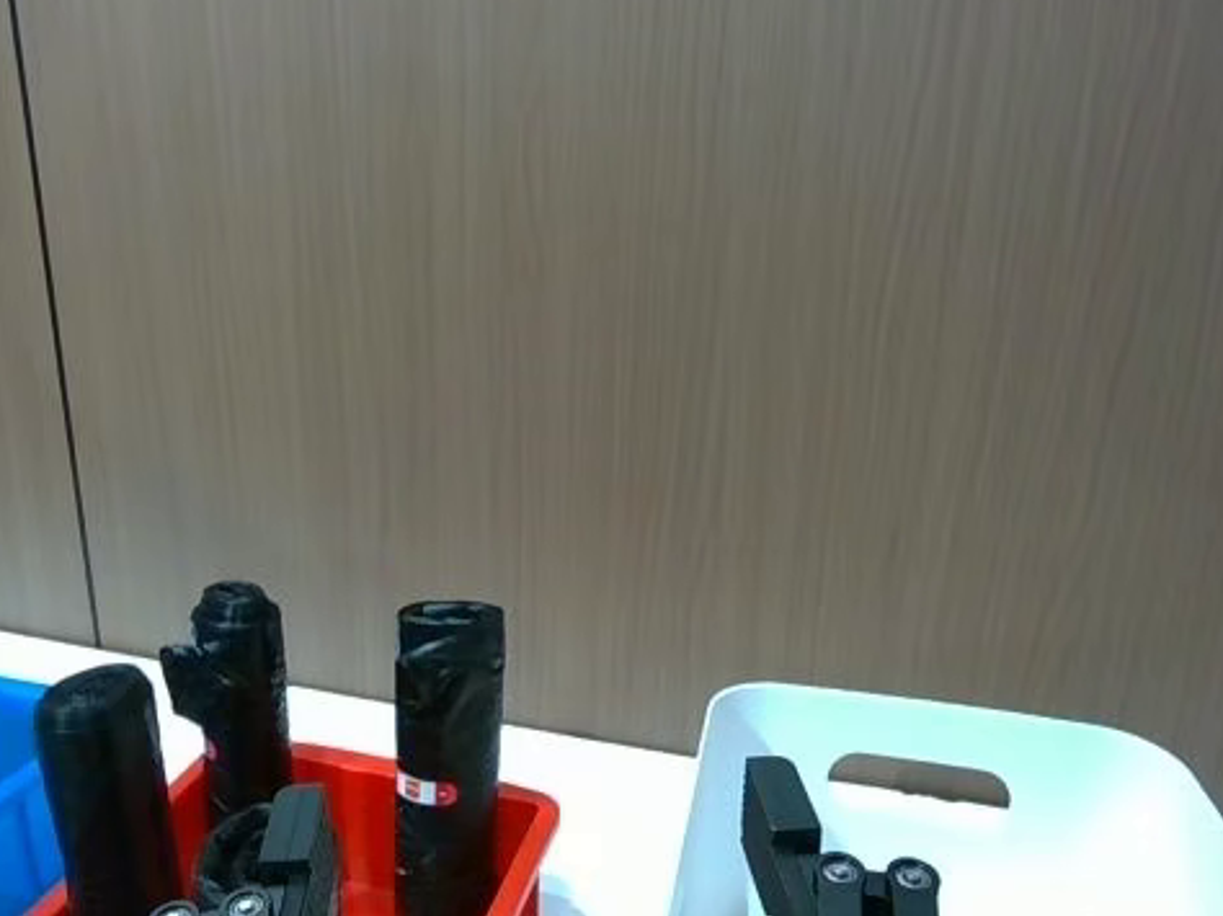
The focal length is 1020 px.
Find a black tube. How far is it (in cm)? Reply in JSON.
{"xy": [452, 643], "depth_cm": 41.2}
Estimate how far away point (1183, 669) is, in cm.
51.8
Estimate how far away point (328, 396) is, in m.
0.625
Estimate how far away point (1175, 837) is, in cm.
40.5
